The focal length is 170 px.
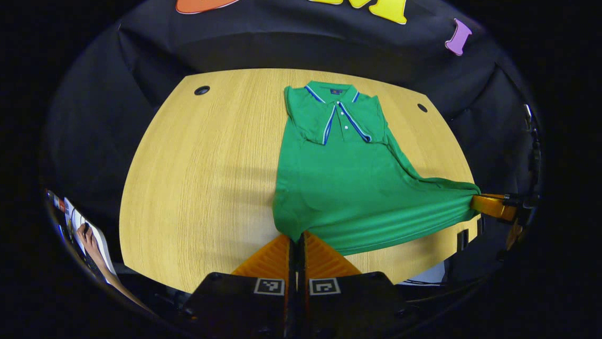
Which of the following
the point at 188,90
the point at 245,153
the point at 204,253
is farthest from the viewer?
the point at 188,90

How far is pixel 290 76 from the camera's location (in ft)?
1.59

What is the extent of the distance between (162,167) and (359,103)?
0.56 m

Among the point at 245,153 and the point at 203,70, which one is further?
the point at 203,70

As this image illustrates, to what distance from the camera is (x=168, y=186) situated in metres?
0.28

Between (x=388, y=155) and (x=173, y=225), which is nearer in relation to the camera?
(x=173, y=225)

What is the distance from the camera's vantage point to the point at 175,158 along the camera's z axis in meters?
0.31

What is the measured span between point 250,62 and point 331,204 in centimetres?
55.5

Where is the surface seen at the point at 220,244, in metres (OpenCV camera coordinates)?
(-0.137, 0.147, 0.241)

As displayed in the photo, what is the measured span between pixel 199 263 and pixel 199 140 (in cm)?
29.9

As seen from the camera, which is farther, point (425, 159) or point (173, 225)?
point (425, 159)

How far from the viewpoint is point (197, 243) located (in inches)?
9.22

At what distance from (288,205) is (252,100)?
0.33 m

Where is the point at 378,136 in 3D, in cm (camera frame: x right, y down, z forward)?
(19.3, -9.2, 37.9)

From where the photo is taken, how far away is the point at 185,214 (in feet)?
0.84

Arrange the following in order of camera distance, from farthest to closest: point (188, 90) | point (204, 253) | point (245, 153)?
1. point (188, 90)
2. point (245, 153)
3. point (204, 253)

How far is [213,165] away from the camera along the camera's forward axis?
0.31 m

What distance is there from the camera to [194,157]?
317 mm

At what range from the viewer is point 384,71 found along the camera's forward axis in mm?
471

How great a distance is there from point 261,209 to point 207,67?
0.58m

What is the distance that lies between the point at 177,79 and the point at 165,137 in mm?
343

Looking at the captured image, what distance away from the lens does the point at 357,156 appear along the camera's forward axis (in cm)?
35.2

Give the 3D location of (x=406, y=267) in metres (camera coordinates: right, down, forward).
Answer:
(0.216, 0.227, 0.238)
